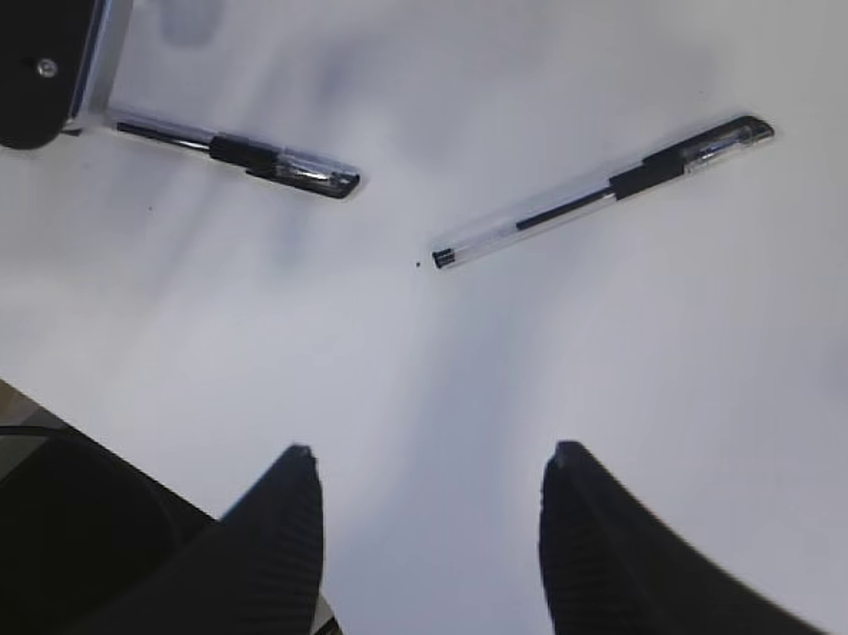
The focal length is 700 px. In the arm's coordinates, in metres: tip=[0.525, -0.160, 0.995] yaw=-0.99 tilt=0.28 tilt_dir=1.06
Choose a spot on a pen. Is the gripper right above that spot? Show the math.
Pen: at (712, 146)
Going straight down, the gripper lands at: (478, 293)
Gap right in the picture ≈ 0.097 m
Gap up in the picture ≈ 0.064 m
Picture right, in the arm's axes = (cos(yaw), sin(yaw)) = (cos(-0.99), sin(-0.99)) = (0.549, -0.836)
Picture up, in the arm's axes = (-sin(yaw), cos(yaw)) = (0.836, 0.549)
Move = gap right × picture right + gap up × picture up = 0.097 × (0.549, -0.836) + 0.064 × (0.836, 0.549) = (0.107, -0.046) m
Target = tip + move = (0.525, -0.160) + (0.107, -0.046) = (0.632, -0.206) m
Length of the move = √(0.107² + (-0.046)²) = 0.116 m
Lined up (within 0.02 m)? 0.116 ≥ 0.02, so no
